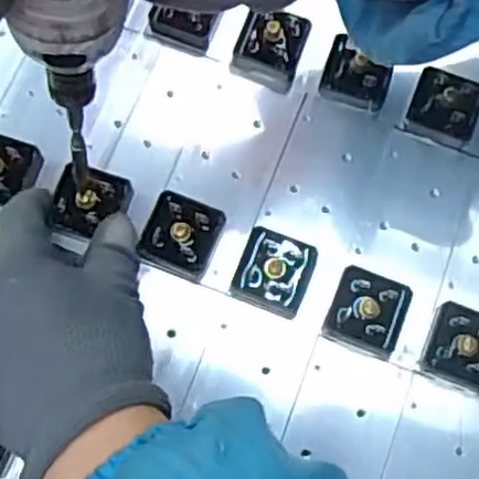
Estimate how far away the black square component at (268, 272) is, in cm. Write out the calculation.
Edge pixels: (289, 236), (261, 307)
True size ≈ 3.8 cm
Size in pixels = √((289 - 261)² + (307 - 236)²) = 76 px
Focal length ≈ 760 px
Depth = focal length · true size / size in pixels = 760 · 3.8 / 76 = 38.0 cm
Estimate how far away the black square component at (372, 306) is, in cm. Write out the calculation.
Edge pixels: (381, 276), (355, 346)
True size ≈ 3.7 cm
Size in pixels = √((381 - 355)² + (346 - 276)²) = 75 px
Depth = focal length · true size / size in pixels = 760 · 3.7 / 75 = 37.5 cm
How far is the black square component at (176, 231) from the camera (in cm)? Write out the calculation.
Edge pixels: (195, 200), (166, 270)
True size ≈ 3.8 cm
Size in pixels = √((195 - 166)² + (270 - 200)²) = 76 px
Depth = focal length · true size / size in pixels = 760 · 3.8 / 76 = 38.0 cm
